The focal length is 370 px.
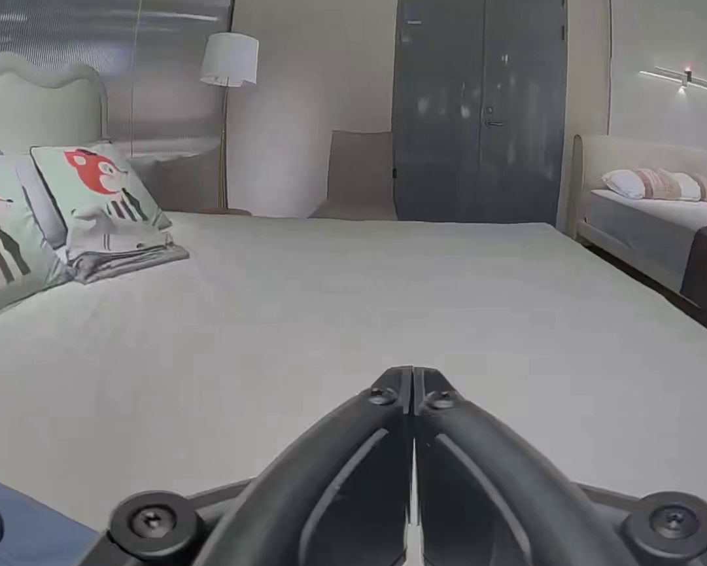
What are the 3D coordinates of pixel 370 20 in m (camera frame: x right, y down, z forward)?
(0.058, -2.005, 2.389)

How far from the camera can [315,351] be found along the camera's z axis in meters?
0.580

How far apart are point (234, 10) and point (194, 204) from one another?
1.663m

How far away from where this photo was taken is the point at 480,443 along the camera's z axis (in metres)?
0.076

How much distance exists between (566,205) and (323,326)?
9.547ft

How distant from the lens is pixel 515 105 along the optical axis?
2.513 m

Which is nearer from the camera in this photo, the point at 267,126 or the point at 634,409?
the point at 634,409

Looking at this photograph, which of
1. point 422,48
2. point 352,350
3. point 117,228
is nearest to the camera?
point 352,350

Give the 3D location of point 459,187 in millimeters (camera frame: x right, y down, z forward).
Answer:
(845, -758, 2823)

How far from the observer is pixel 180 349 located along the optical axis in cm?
56.9

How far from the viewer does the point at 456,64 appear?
8.035 feet

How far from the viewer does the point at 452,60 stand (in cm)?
244.1

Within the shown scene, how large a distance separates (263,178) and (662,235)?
9.433 feet

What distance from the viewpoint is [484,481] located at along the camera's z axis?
0.067 m

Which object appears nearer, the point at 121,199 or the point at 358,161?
the point at 121,199

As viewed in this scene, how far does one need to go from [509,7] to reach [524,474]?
3279 mm

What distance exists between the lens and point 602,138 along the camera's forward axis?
235.9 cm

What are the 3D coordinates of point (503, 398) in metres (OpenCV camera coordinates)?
(0.189, 0.159, 0.454)

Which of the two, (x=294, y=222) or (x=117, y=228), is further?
(x=294, y=222)

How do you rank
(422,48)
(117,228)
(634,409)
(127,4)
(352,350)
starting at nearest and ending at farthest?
1. (634,409)
2. (352,350)
3. (117,228)
4. (127,4)
5. (422,48)

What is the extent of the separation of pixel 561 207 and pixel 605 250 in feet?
2.379

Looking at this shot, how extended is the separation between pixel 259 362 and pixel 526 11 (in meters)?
3.164

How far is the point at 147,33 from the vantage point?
160.2 centimetres
